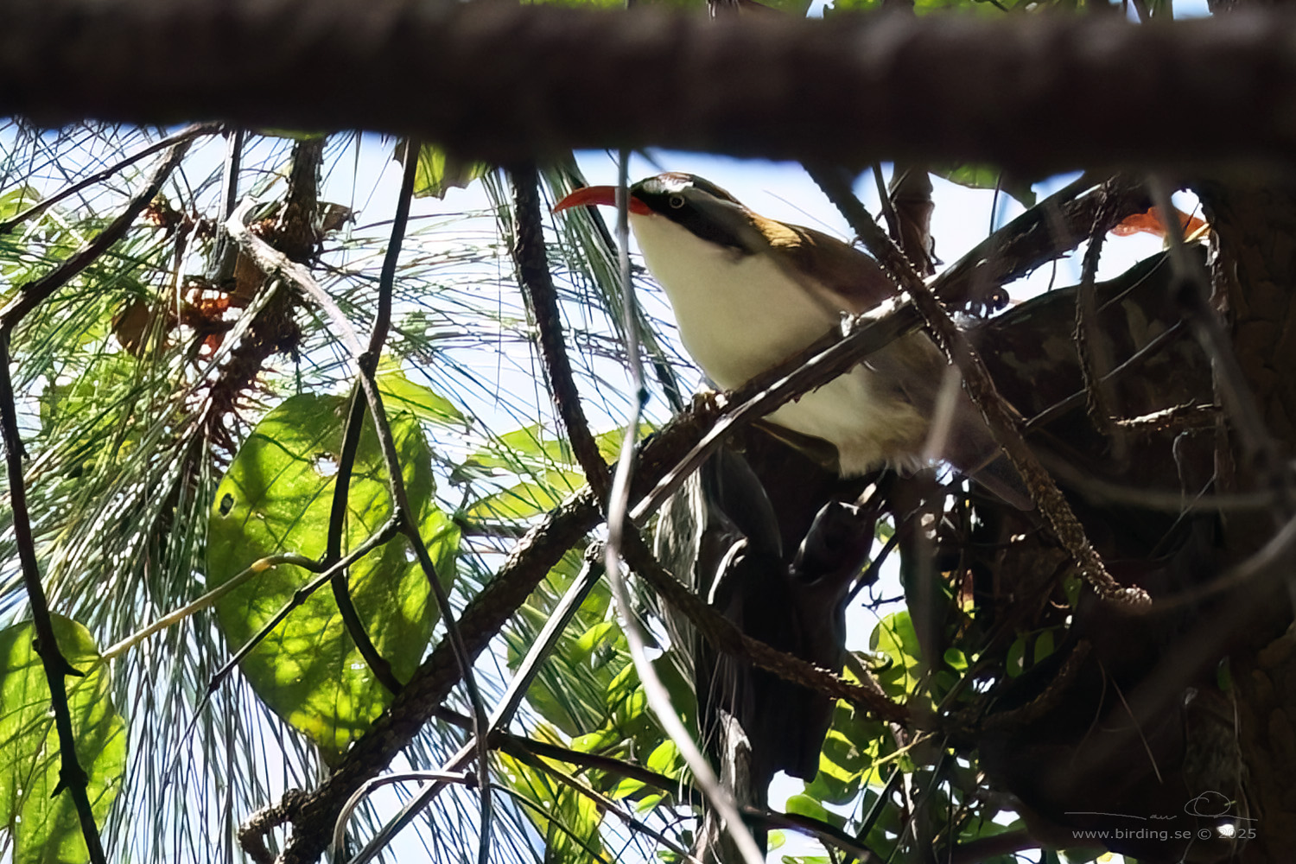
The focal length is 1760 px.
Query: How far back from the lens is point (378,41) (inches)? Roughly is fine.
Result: Point (378,41) sits about 11 in away.
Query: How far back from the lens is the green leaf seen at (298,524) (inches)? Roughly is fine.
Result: The green leaf seen at (298,524) sits about 23 in away.
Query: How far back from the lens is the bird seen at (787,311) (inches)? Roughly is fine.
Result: The bird seen at (787,311) sits about 29 in away.
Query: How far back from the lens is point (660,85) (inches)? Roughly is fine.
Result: Point (660,85) sits about 11 in away.
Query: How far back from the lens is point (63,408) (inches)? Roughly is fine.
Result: Point (63,408) sits about 27 in away.
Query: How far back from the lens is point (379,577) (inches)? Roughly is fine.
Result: Point (379,577) sits about 23 in away.
